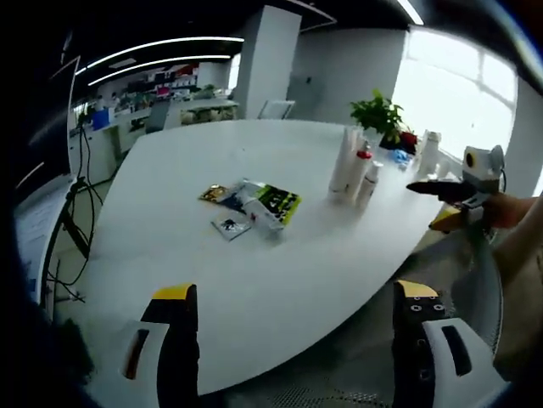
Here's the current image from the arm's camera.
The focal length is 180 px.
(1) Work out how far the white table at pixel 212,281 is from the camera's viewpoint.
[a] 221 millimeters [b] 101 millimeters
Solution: a
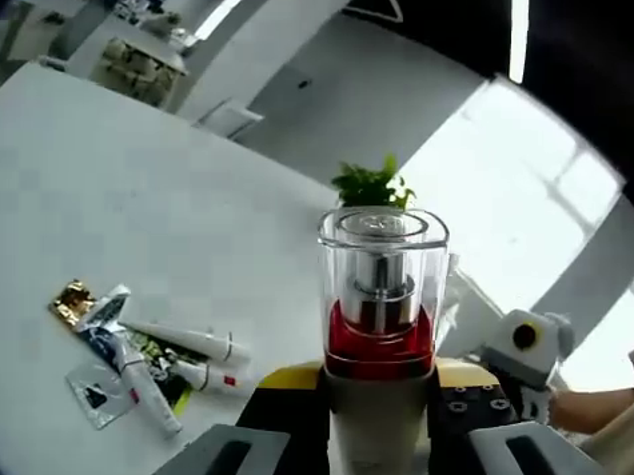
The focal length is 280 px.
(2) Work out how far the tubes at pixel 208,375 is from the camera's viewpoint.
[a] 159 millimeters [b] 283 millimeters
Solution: b
